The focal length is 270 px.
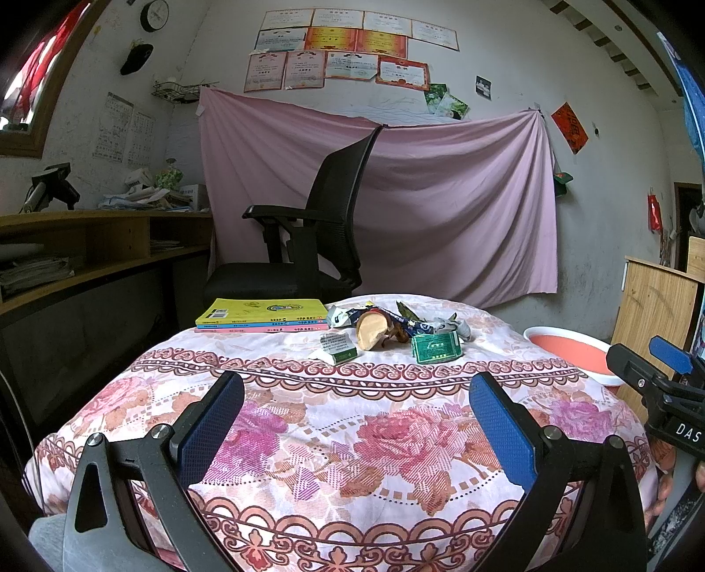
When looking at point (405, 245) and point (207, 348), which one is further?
point (405, 245)

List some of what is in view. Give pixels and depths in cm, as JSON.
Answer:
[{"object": "desk", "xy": [352, 423], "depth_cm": 19.4}, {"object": "pink curtain", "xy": [440, 210], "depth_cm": 118.6}, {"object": "books", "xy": [264, 314], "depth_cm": 40.3}]

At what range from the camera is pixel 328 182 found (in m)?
0.89

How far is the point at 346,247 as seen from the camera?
30.43 inches

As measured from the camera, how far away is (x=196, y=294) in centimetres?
117.9

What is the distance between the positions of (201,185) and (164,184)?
0.18m

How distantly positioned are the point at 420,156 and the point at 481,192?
0.36 metres

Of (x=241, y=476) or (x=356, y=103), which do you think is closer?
(x=241, y=476)

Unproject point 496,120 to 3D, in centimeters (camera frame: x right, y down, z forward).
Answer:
(78.8, -97.7, 110.5)

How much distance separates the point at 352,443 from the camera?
0.17 metres

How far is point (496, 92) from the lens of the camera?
42.82 inches

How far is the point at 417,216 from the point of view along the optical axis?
118.0 centimetres

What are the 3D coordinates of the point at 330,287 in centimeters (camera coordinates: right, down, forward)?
(-6.3, -2.7, 73.9)

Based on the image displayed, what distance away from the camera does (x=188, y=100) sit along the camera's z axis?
0.93 meters

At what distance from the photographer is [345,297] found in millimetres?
778

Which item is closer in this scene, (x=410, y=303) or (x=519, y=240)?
(x=410, y=303)

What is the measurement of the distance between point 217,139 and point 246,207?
367 mm

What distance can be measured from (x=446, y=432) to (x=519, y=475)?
13.1 centimetres
